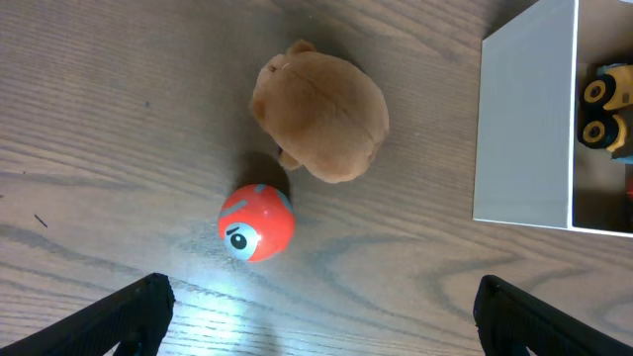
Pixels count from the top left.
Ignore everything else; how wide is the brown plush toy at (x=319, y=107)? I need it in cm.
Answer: It's about 10.1 centimetres across.
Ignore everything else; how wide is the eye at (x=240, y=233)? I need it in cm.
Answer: It's about 2.6 centimetres across.
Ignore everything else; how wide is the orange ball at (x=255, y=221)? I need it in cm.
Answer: It's about 5.4 centimetres across.
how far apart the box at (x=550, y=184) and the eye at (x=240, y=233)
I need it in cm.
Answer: 22.3 centimetres or so.
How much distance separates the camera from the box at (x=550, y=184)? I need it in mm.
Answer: Its depth is about 228 millimetres.
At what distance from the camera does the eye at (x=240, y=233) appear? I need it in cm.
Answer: It's about 22.3 centimetres away.
